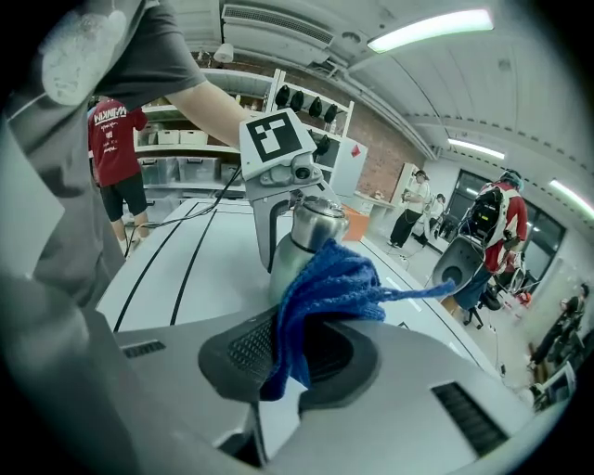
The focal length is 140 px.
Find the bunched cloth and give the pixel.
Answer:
(325, 298)

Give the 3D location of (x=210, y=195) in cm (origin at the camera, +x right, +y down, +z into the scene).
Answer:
(-104.6, -49.8, 152.8)

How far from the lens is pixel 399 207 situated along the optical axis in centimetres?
306.2

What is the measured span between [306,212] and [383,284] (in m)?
0.261

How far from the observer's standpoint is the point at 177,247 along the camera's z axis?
0.221 metres

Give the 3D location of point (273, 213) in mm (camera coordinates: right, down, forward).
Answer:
(-29, -29, 180)

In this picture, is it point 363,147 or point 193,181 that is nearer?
point 193,181

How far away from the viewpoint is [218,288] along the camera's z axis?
178 millimetres

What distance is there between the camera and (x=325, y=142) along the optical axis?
4.997 feet

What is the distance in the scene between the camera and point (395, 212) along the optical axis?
3.042m

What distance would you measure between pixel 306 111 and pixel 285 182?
230.0cm

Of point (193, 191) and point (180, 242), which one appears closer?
point (180, 242)

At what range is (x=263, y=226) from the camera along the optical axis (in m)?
0.176

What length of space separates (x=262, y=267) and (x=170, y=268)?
6.06 inches

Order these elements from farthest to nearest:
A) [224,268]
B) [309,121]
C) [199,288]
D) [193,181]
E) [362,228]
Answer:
1. [309,121]
2. [193,181]
3. [362,228]
4. [224,268]
5. [199,288]

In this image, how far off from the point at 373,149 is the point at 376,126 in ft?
1.725

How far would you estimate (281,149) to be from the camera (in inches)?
5.81

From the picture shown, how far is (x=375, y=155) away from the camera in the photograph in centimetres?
266.3
